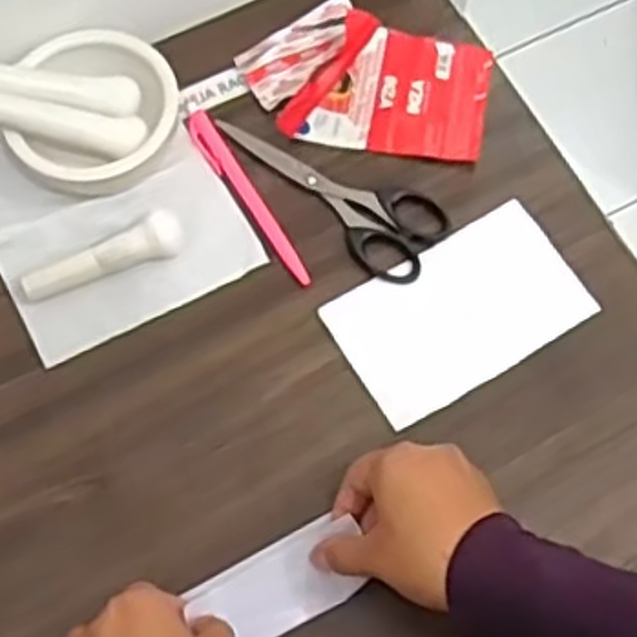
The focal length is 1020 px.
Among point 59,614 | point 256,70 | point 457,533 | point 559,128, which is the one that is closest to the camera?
point 457,533

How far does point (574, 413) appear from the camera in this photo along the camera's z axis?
0.56m

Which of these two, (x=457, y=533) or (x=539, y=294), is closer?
(x=457, y=533)

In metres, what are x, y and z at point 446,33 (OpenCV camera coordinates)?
(0.082, -0.181, 0.660)

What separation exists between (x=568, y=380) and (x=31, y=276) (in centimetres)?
30.7

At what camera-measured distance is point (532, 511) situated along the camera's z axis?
21.17 inches

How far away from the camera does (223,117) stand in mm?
633

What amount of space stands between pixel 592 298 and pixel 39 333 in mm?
314

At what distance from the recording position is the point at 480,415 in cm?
56.0

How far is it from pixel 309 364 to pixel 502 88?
217 millimetres

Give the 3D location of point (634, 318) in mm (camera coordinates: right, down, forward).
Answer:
(179, 0, 576)

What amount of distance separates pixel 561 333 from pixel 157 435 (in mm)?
233

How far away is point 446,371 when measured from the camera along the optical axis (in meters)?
0.57

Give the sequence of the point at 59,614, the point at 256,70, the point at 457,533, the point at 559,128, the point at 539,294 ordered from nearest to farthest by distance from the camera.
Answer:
the point at 457,533 → the point at 59,614 → the point at 539,294 → the point at 256,70 → the point at 559,128

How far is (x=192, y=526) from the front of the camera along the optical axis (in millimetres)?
534

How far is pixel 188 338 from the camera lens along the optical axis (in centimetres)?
57.9

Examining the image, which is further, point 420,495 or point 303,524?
point 303,524

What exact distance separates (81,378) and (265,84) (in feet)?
0.71

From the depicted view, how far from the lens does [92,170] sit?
0.59 meters

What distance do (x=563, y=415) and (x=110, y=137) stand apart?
0.30 m

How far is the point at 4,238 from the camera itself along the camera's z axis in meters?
0.60

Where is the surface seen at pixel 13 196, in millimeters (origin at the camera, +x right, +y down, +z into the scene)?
(-180, -72, 613)

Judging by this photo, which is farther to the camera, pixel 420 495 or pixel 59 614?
pixel 59 614
